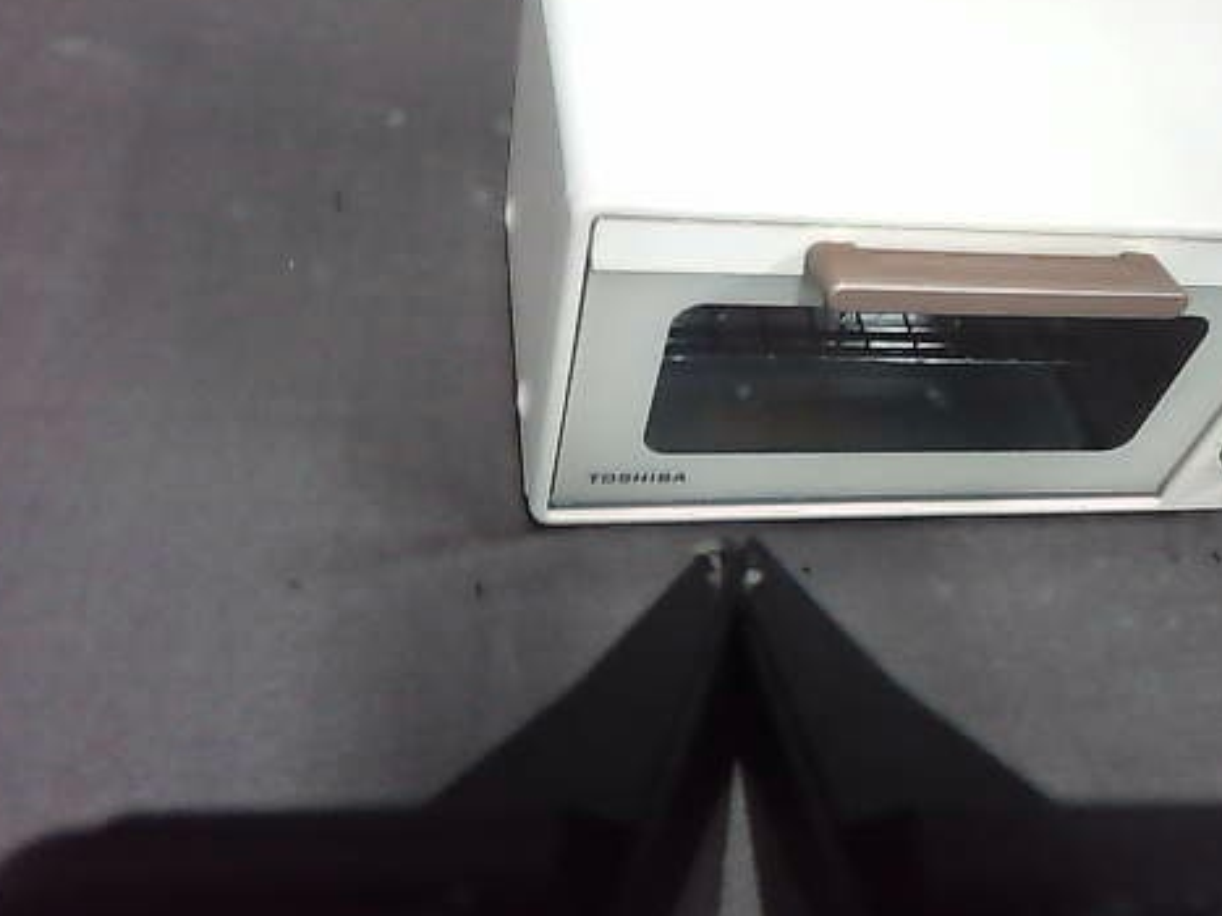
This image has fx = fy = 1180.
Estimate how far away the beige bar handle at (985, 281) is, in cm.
42.3
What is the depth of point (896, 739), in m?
0.086
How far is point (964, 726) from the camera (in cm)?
50.2
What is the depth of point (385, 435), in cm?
54.5
